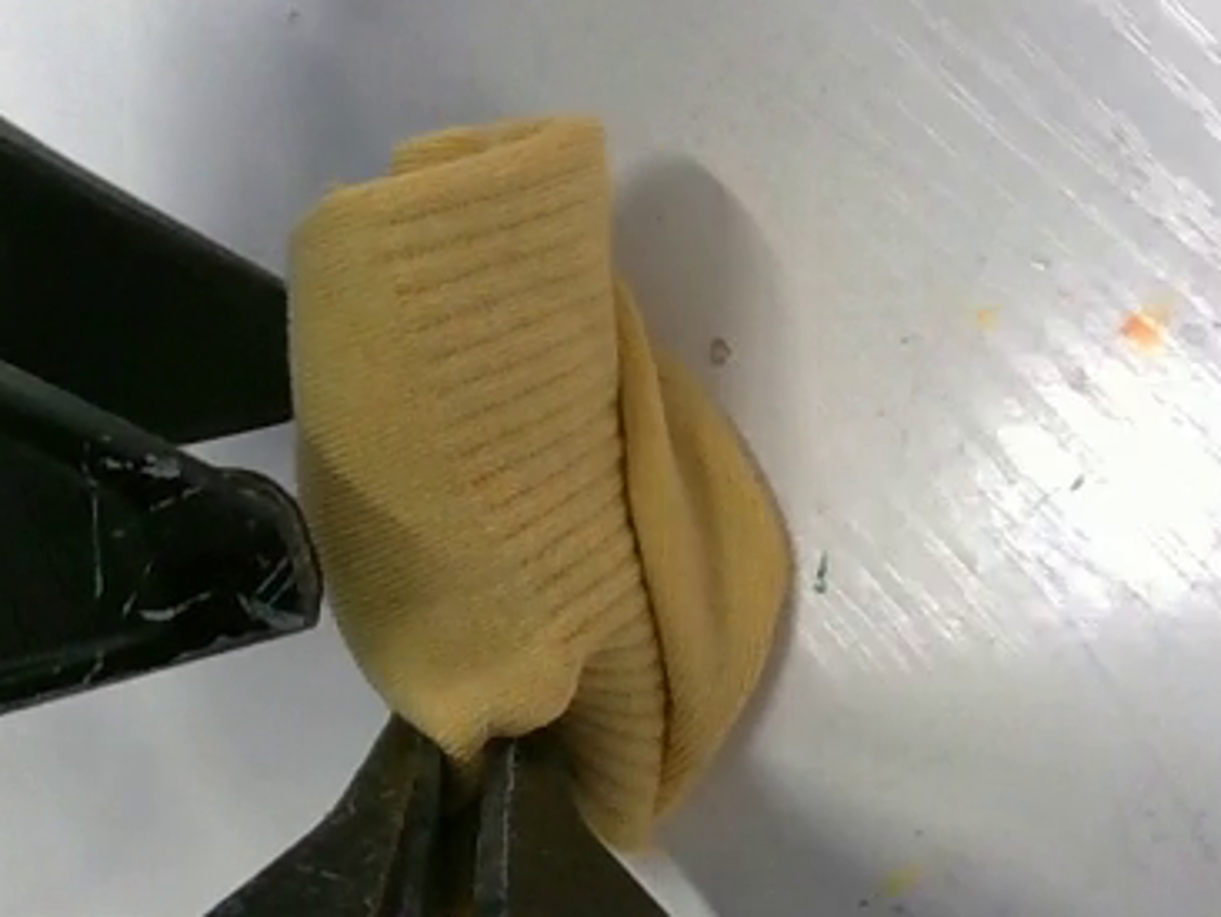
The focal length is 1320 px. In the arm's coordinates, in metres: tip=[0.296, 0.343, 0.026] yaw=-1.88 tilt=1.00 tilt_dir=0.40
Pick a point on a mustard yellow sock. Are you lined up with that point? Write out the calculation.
Mustard yellow sock: at (545, 525)
Spot straight below the gripper: (576, 704)
Offset right in the picture ≈ 0.021 m (measured in the arm's xy plane; from this camera angle, the point appears left of the landing spot)
Offset up in the picture ≈ 0.027 m
Picture right, in the arm's axes = (cos(yaw), sin(yaw)) = (cos(-1.88), sin(-1.88)) = (-0.304, -0.953)
Picture up, in the arm's axes = (-sin(yaw), cos(yaw)) = (0.953, -0.304)
Move = offset right × picture right + offset up × picture up = 0.021 × (-0.304, -0.953) + 0.027 × (0.953, -0.304) = (0.019, -0.028) m
Goal = tip + move = (0.296, 0.343) + (0.019, -0.028) = (0.315, 0.315) m
Length of the move = √(0.019² + (-0.028)²) = 0.034 m
Lined up (within 0.02 m)? 0.034 ≥ 0.02, so no
